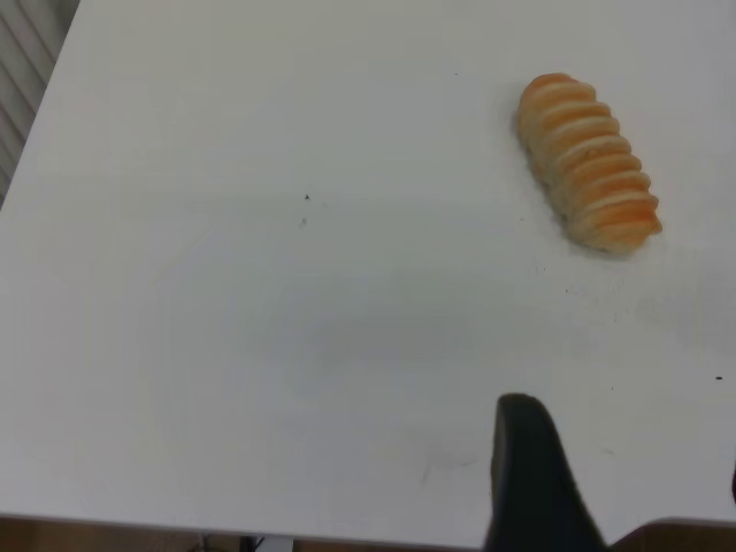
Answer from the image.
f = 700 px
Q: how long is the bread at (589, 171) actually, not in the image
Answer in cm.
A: 14.6 centimeters
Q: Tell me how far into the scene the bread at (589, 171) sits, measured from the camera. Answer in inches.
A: 18.5 inches
